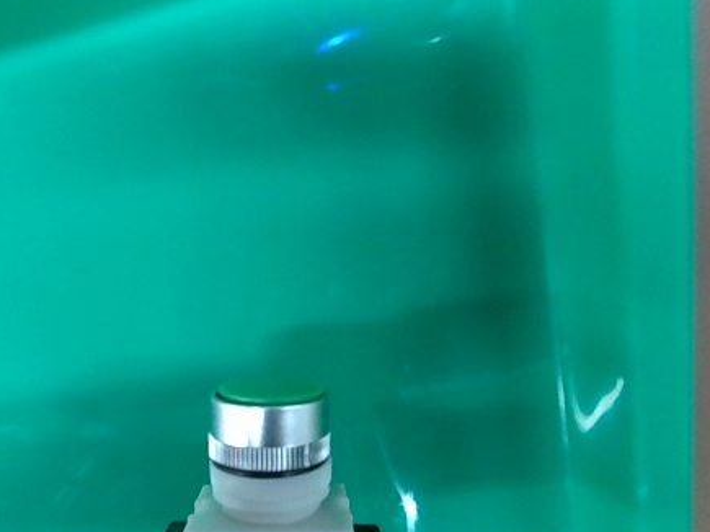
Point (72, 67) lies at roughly 6.2 inches from the camera.
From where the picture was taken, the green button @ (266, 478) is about 5.2 inches away.
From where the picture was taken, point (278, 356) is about 7.4 inches away.
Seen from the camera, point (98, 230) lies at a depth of 6.8 inches.
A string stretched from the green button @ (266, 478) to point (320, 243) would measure 2.7 inches.
